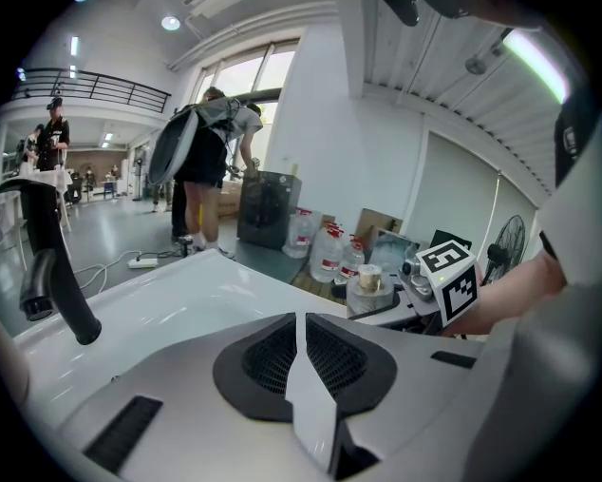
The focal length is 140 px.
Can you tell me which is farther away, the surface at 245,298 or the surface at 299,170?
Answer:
the surface at 299,170
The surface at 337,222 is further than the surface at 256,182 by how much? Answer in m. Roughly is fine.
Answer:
0.7m
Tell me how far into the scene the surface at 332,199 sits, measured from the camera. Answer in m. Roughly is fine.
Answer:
2.1m
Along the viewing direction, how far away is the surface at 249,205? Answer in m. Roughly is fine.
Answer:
1.6m
